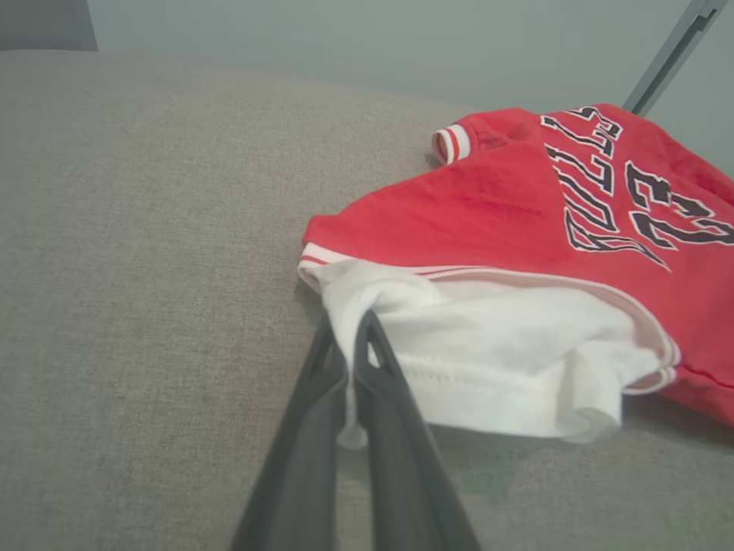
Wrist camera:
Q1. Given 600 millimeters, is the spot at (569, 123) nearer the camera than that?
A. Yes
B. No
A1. A

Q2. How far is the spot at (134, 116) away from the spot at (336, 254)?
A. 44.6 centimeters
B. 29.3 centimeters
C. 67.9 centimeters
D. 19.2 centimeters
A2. D

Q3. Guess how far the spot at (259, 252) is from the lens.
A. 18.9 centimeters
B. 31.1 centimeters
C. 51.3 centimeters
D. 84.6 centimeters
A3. A

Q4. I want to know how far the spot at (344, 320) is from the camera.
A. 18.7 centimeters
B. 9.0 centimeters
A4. B

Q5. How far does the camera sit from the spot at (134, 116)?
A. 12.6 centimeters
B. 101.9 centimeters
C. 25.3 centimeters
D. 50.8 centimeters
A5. C

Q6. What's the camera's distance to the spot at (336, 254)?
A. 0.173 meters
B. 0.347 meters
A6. A

